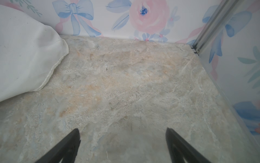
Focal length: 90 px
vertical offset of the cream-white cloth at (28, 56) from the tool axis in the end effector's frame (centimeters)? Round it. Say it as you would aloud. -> Up: four centimetres.
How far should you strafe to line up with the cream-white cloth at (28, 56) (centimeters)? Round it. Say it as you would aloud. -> Left: twenty-three centimetres.
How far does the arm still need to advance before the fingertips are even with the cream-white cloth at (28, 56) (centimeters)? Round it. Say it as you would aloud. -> Sixteen centimetres.
